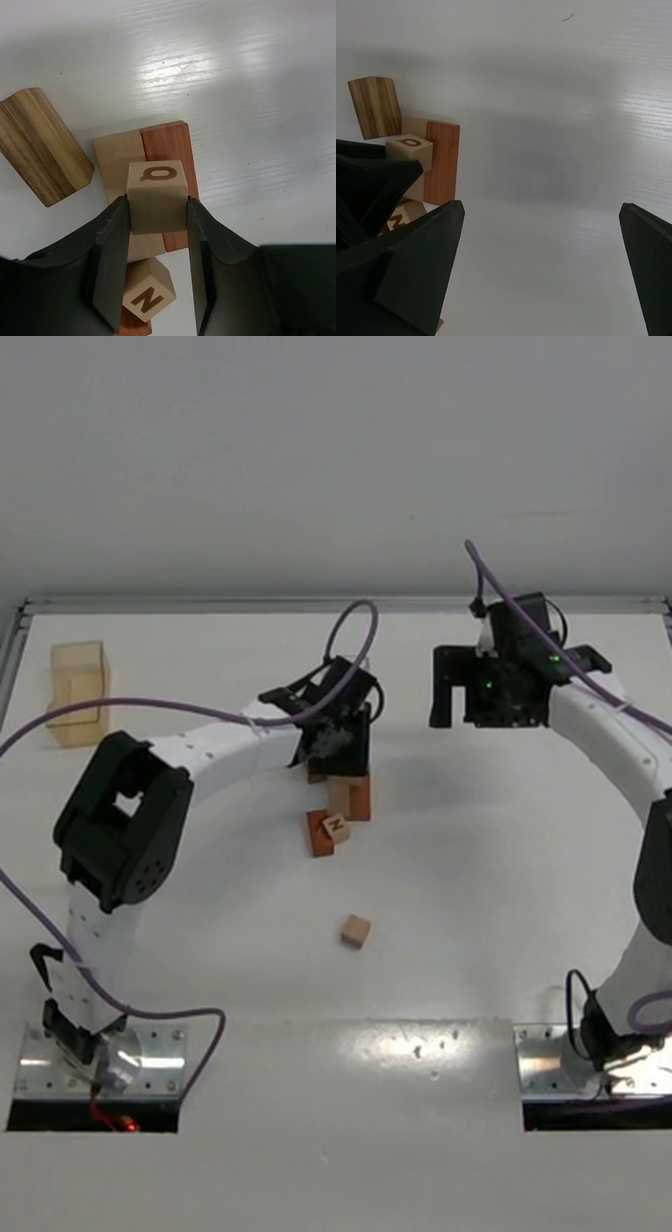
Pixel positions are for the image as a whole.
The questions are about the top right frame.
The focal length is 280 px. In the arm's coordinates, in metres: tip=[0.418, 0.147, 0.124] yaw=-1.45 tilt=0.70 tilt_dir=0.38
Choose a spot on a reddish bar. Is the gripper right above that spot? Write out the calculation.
Reddish bar: at (443, 163)
Where the gripper would land: (570, 165)
Error right in the image ≈ -0.130 m
Error up in the image ≈ 0.000 m
Image right, in the arm's axes = (cos(yaw), sin(yaw)) = (cos(-1.45), sin(-1.45)) = (0.121, -0.993)
Image up, in the arm's axes = (-sin(yaw), cos(yaw)) = (0.993, 0.121)
Move = error right · image right + error up · image up = -0.130 · (0.121, -0.993) + 0.000 · (0.993, 0.121) = (-0.016, 0.129) m
Target = tip + move = (0.418, 0.147) + (-0.016, 0.129) = (0.402, 0.276) m
Distance to move = √((-0.016)² + 0.129²) = 0.130 m
Lined up (within 0.02 m)? 0.130 ≥ 0.02, so no
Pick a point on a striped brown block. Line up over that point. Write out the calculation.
Striped brown block: at (374, 106)
Where the gripper would land: (570, 165)
Error right in the image ≈ -0.190 m
Error up in the image ≈ 0.058 m
Image right, in the arm's axes = (cos(yaw), sin(yaw)) = (cos(-1.45), sin(-1.45)) = (0.121, -0.993)
Image up, in the arm's axes = (-sin(yaw), cos(yaw)) = (0.993, 0.121)
Move = error right · image right + error up · image up = -0.190 · (0.121, -0.993) + 0.058 · (0.993, 0.121) = (0.035, 0.196) m
Target = tip + move = (0.418, 0.147) + (0.035, 0.196) = (0.453, 0.343) m
Distance to move = √(0.035² + 0.196²) = 0.199 m
Lined up to begin with (within 0.02 m)? 0.199 ≥ 0.02, so no
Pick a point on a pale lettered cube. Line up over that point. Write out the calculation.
Pale lettered cube: at (410, 148)
Where the gripper would land: (570, 165)
Error right in the image ≈ -0.136 m
Error up in the image ≈ 0.020 m
Image right, in the arm's axes = (cos(yaw), sin(yaw)) = (cos(-1.45), sin(-1.45)) = (0.121, -0.993)
Image up, in the arm's axes = (-sin(yaw), cos(yaw)) = (0.993, 0.121)
Move = error right · image right + error up · image up = -0.136 · (0.121, -0.993) + 0.020 · (0.993, 0.121) = (0.003, 0.137) m
Target = tip + move = (0.418, 0.147) + (0.003, 0.137) = (0.421, 0.284) m
Distance to move = √(0.003² + 0.137²) = 0.137 m
Lined up to begin with (within 0.02 m)? 0.137 ≥ 0.02, so no
